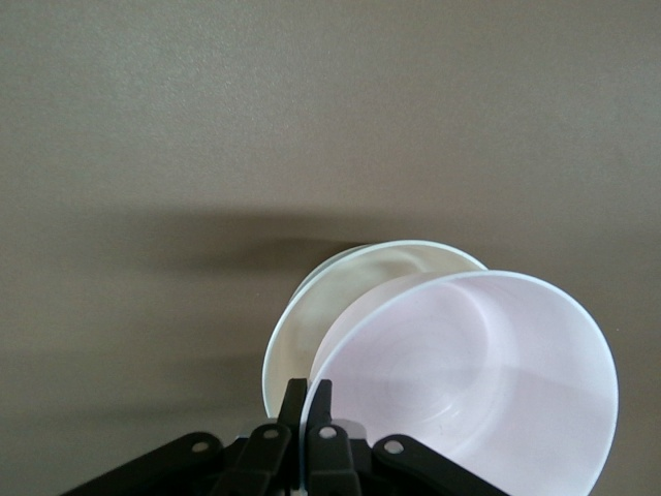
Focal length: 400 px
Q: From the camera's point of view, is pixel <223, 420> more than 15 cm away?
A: yes
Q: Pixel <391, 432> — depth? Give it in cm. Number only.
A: 20.3
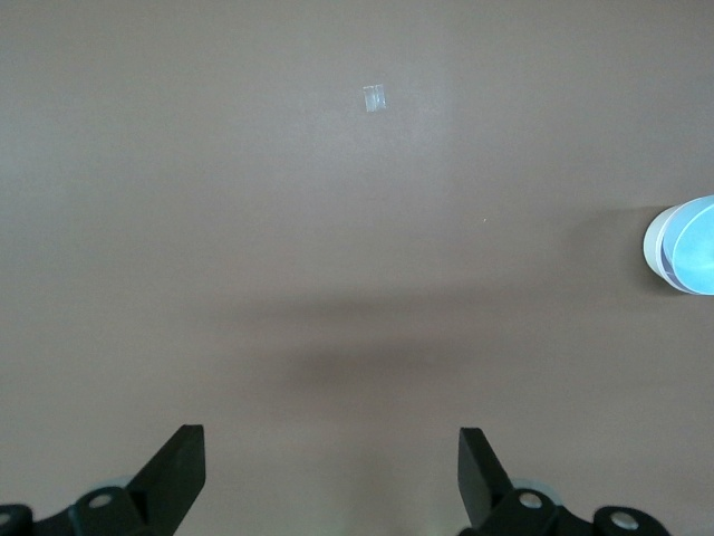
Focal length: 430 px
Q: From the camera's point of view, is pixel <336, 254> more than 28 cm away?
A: yes
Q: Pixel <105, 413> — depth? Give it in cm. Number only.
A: 62.1
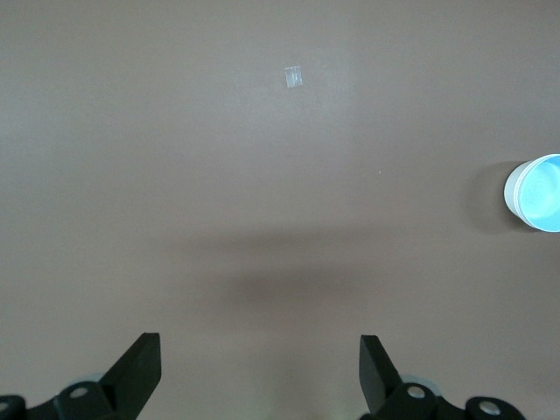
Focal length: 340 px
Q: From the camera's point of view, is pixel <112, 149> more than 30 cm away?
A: yes
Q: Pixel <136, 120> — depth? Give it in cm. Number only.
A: 55.1
